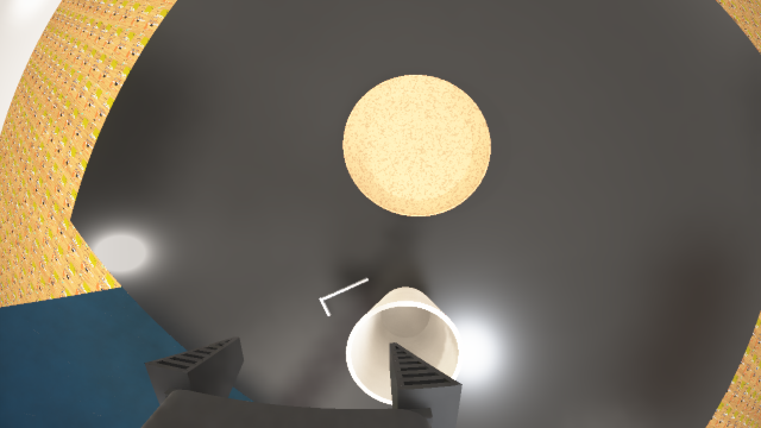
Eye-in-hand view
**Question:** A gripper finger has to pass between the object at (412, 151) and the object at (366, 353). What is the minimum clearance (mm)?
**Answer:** 65

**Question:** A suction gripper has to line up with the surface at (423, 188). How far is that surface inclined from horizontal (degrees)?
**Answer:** 0

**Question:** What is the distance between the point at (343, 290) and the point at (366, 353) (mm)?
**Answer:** 84

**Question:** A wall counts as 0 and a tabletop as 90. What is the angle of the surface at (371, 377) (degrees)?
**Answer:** 6

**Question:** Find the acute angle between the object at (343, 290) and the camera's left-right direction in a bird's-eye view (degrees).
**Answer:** 25

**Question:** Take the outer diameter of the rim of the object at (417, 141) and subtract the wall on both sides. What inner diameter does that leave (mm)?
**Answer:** 136

